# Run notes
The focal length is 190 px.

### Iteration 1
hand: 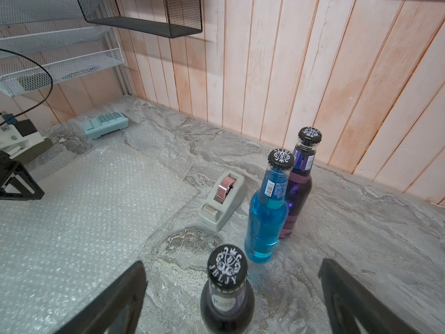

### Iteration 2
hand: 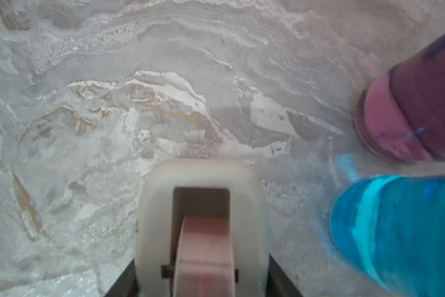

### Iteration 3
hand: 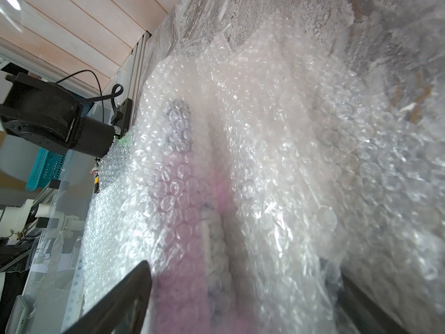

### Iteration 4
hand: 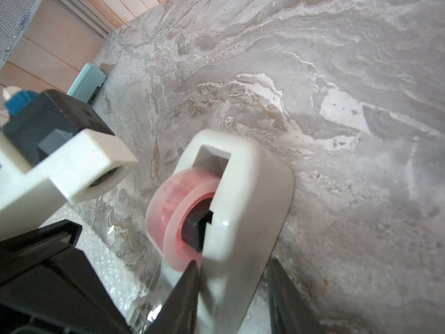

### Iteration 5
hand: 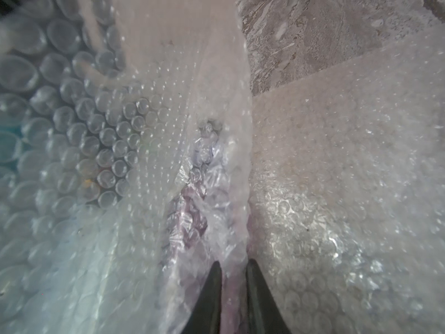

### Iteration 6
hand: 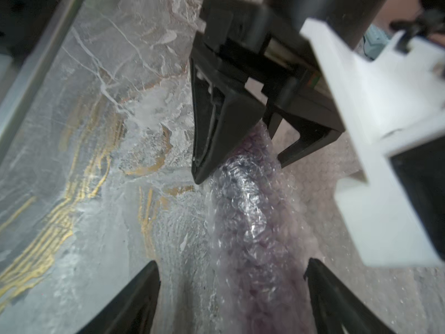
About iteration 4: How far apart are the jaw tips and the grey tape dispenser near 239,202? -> That's about 3.8 centimetres.
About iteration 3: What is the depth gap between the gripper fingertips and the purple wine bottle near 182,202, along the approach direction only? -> Close to 3.2 centimetres.
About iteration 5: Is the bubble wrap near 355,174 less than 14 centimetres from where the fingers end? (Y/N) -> Y
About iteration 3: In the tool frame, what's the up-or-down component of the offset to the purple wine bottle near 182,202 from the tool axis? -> Just 1.6 centimetres up.
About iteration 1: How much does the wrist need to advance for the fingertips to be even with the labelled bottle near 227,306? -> Estimated 1.8 centimetres.
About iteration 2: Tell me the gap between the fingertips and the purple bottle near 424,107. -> Roughly 12.0 centimetres.
